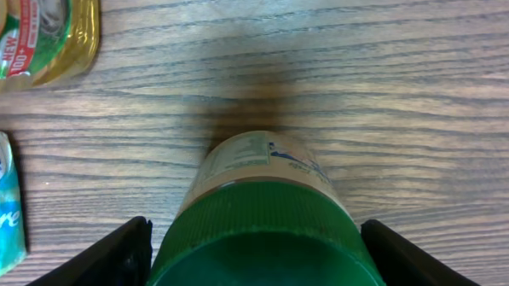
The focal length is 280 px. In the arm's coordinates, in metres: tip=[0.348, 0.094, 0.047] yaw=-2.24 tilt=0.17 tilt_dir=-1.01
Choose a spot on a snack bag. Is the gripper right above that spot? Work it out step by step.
Snack bag: pixel (44, 8)
Where the gripper would land: (257, 170)
Offset right in the image ≈ -0.073 m
Offset up in the image ≈ 0.075 m
Image right, in the arm's axes = (cos(yaw), sin(yaw)) = (cos(-2.24), sin(-2.24)) = (-0.620, -0.784)
Image up, in the arm's axes = (-sin(yaw), cos(yaw)) = (0.784, -0.620)
Move = offset right * image right + offset up * image up = -0.073 * (-0.620, -0.784) + 0.075 * (0.784, -0.620) = (0.104, 0.011) m
Target = tip + move = (0.348, 0.094) + (0.104, 0.011) = (0.452, 0.105) m
Distance to move = sqrt(0.104^2 + 0.011^2) = 0.105 m
Lined up (within 0.02 m)? 0.105 >= 0.02, so no
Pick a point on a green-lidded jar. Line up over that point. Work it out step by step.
Green-lidded jar: pixel (263, 230)
Where the gripper would land: (257, 170)
Offset right in the image ≈ -0.001 m
Offset up in the image ≈ 0.019 m, ignoring height (the point only appears below the landing spot because of the viewpoint)
Image right, in the arm's axes = (cos(yaw), sin(yaw)) = (cos(-2.24), sin(-2.24)) = (-0.620, -0.784)
Image up, in the arm's axes = (-sin(yaw), cos(yaw)) = (0.784, -0.620)
Move = offset right * image right + offset up * image up = -0.001 * (-0.620, -0.784) + 0.019 * (0.784, -0.620) = (0.016, -0.011) m
Target = tip + move = (0.348, 0.094) + (0.016, -0.011) = (0.364, 0.083) m
Distance to move = sqrt(0.016^2 + (-0.011)^2) = 0.019 m
Lined up before moving (within 0.02 m)? 0.019 < 0.02, so yes
